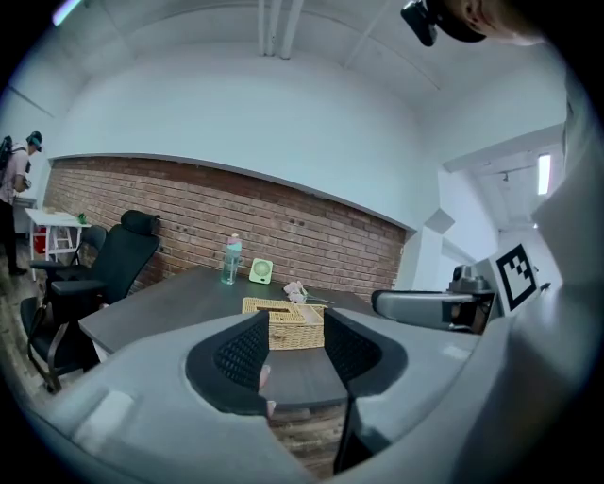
Input: what is distance of the point at (225, 329) to the camera
Roughly is fine.
Output: approx. 8 cm
Input: does the point at (356, 113) sit further than 200 cm away from the lens
(Y/N)
Output: N
Input: What's the spatial distance between the point at (391, 200) and the point at (225, 329)? Roughly is fine.
Output: approx. 133 cm
